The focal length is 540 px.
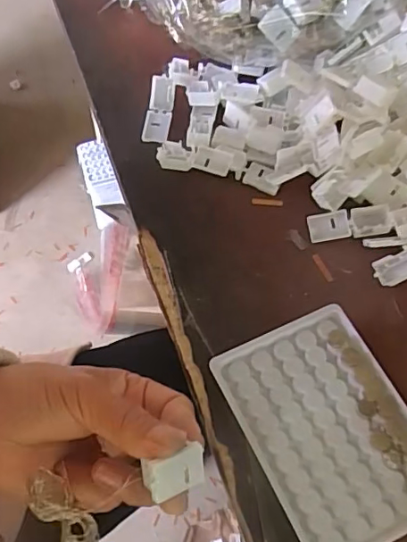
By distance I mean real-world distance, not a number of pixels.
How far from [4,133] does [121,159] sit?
116.8 cm

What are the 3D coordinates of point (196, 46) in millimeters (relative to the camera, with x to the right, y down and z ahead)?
(-6, -181, 436)

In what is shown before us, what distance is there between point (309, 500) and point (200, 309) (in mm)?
131

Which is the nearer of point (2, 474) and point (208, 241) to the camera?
point (2, 474)

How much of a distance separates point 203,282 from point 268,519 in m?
0.15

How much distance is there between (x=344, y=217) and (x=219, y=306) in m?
0.11

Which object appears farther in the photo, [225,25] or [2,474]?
[225,25]

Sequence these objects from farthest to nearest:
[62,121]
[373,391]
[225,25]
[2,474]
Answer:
[62,121]
[225,25]
[373,391]
[2,474]

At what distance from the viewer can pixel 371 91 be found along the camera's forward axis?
1.288 ft

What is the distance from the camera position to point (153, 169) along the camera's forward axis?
416mm

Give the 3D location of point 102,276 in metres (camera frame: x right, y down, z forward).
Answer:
(-0.150, 0.008, 0.788)

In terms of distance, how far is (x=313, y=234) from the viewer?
38.9cm

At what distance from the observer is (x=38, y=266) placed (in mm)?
1179

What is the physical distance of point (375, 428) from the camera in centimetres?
32.2

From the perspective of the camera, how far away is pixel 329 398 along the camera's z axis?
0.33 m

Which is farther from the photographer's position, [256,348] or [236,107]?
[236,107]

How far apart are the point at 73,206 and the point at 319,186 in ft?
3.03

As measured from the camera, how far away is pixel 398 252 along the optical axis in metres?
0.37

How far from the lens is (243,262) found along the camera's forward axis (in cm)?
38.0

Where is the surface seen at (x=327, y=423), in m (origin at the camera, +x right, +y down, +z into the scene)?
(0.072, 0.090, 0.324)

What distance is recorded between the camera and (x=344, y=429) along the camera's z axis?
32.2 cm

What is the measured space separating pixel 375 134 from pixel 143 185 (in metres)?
0.17

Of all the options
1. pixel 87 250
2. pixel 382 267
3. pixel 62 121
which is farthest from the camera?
pixel 62 121
